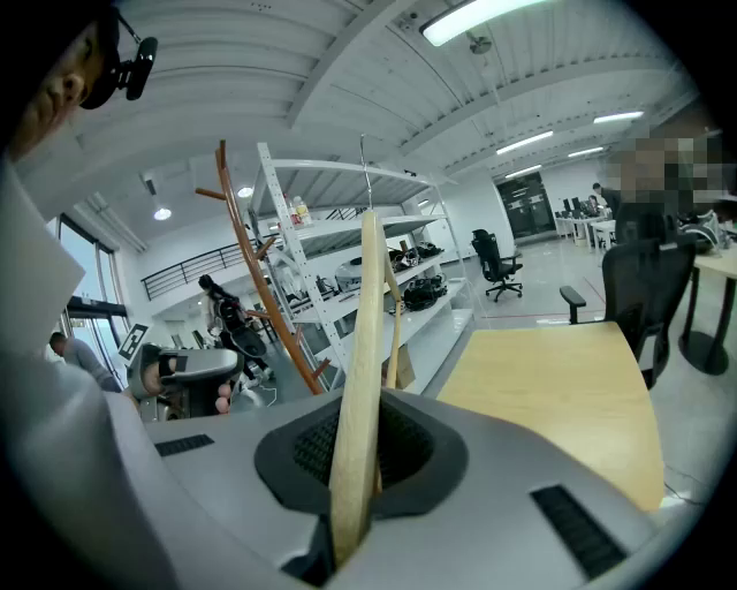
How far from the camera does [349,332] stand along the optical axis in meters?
2.726

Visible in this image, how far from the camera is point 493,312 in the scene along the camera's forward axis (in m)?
2.044

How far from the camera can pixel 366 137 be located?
1834 mm

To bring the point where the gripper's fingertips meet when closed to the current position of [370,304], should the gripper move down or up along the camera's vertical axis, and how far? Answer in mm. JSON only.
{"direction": "up", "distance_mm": 50}

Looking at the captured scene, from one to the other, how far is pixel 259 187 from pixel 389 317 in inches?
54.21

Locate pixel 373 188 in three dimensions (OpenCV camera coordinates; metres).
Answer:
(0.037, -1.008, 1.430)

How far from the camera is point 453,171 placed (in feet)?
10.720

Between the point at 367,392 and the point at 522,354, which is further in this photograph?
the point at 522,354

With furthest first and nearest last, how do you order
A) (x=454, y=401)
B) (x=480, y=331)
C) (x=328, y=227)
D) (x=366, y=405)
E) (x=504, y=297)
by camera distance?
(x=504, y=297)
(x=328, y=227)
(x=480, y=331)
(x=454, y=401)
(x=366, y=405)

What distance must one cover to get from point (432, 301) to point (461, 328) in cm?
58.4

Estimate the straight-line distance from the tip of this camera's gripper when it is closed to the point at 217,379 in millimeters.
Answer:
150

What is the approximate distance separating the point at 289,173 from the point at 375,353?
3.682 ft

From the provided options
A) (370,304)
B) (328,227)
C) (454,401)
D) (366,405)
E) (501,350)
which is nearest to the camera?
(366,405)

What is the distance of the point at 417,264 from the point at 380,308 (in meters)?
1.460

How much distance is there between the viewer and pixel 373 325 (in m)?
0.098

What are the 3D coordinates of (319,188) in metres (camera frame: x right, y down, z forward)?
(-0.363, -0.803, 1.115)

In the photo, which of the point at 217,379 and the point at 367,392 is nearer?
the point at 367,392

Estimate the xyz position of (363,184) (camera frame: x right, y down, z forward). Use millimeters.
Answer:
(-52, -951, 1300)

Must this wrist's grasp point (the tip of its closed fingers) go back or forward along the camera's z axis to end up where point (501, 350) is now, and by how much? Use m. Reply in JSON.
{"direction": "forward", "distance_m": 0.429}

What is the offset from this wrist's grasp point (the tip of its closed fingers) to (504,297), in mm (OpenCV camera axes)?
(2040, -72, 2130)

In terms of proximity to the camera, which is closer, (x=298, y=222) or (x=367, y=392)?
(x=367, y=392)

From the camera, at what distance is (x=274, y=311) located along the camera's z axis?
0.441 metres

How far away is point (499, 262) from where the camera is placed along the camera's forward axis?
2148 millimetres

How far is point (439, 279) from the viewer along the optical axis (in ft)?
6.863

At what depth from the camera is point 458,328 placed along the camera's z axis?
177.8 centimetres

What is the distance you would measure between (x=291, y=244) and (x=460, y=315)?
202.6cm

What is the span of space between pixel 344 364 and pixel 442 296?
47.62 inches
